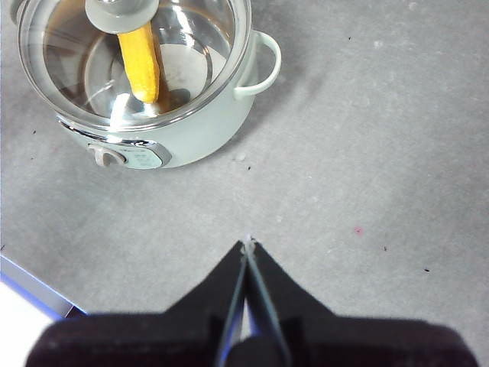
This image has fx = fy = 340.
how far away is the pot at [176, 134] from the yellow corn at [141, 66]
Options: 4.5 cm | 8.2 cm
-> 8.2 cm
Wider than 5.9 cm? I mean the yellow corn at [141, 66].
Options: Yes | No
-> No
From end to end, how long is the yellow corn at [141, 66]?
Options: 7.4 cm | 10.9 cm | 23.3 cm | 15.9 cm
-> 7.4 cm
